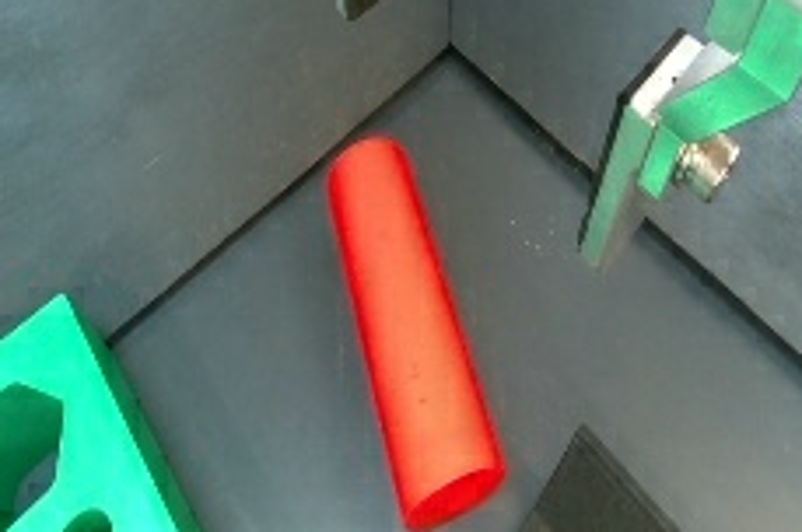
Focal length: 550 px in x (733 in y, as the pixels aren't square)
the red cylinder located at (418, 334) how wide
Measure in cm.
4.7

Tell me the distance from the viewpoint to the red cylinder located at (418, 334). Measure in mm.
259

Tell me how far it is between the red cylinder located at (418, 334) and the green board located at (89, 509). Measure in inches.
5.7

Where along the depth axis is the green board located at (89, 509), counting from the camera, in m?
0.220

